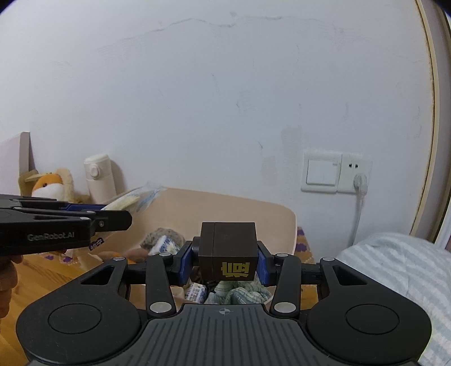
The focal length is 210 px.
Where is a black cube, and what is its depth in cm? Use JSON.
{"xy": [227, 249], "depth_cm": 11.2}
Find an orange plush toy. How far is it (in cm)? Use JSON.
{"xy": [51, 187], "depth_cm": 32.7}
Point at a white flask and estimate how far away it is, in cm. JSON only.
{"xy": [99, 179], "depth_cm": 40.8}
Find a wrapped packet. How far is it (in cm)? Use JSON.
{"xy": [166, 243], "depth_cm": 33.7}
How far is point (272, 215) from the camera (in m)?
0.316
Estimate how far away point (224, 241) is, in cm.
11.6
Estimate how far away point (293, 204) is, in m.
0.459
